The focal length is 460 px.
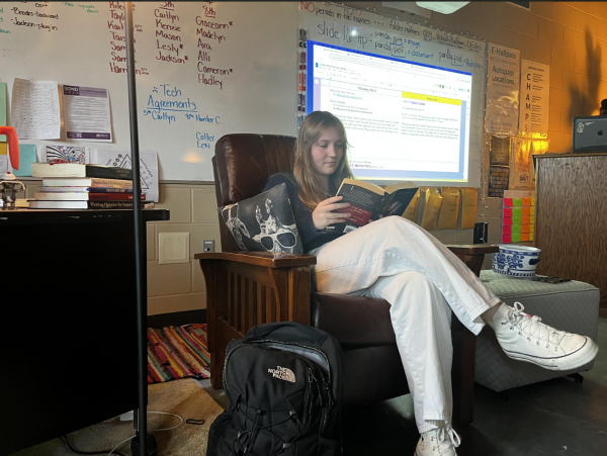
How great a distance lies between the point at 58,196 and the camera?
1064 mm

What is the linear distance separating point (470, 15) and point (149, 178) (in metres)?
2.51

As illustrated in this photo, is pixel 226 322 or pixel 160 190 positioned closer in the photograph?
pixel 226 322

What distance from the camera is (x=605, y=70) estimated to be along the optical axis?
161 inches

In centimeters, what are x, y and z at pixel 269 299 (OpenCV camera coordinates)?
(-9, 19, 123)

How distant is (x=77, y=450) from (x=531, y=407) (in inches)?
52.8

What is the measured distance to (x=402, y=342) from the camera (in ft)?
3.83

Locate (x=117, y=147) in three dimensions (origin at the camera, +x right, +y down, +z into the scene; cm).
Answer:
(-83, -36, 204)

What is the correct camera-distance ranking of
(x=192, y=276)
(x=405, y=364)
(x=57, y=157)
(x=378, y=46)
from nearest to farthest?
(x=405, y=364)
(x=57, y=157)
(x=192, y=276)
(x=378, y=46)

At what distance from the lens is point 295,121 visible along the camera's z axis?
2.52 m

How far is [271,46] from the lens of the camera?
2.41 metres

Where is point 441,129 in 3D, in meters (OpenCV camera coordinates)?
(0.95, -0.67, 3.13)

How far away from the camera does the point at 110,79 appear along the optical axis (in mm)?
2016

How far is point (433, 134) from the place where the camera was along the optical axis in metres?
3.10

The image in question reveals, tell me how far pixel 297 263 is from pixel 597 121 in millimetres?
2828

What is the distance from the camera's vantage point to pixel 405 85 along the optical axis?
295 centimetres

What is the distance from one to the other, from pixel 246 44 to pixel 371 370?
1.79m

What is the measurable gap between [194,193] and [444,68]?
1.94 metres

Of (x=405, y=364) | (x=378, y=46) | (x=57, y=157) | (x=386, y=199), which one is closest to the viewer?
(x=405, y=364)

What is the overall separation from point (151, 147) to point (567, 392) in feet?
6.44

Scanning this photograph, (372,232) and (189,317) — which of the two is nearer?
(372,232)

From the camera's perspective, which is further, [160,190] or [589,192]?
[589,192]

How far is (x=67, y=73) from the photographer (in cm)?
193
